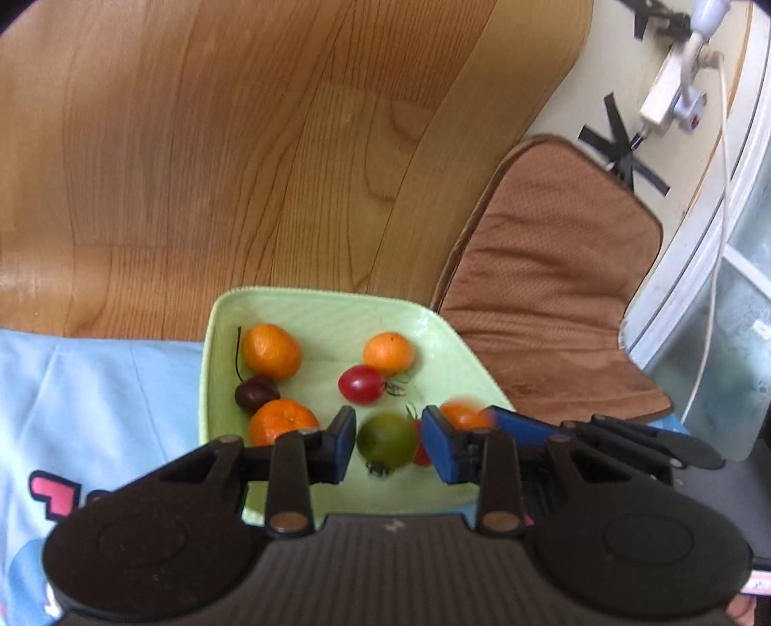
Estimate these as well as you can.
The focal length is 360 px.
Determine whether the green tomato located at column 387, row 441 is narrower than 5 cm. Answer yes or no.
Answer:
yes
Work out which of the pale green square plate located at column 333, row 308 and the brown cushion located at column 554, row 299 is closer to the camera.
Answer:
the pale green square plate
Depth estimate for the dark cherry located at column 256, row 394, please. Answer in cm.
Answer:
19.6 cm
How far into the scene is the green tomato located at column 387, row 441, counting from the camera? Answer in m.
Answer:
0.142 m
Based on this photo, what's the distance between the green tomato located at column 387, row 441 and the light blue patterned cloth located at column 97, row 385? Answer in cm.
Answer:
19.1 cm
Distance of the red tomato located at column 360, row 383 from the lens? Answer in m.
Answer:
0.231 m
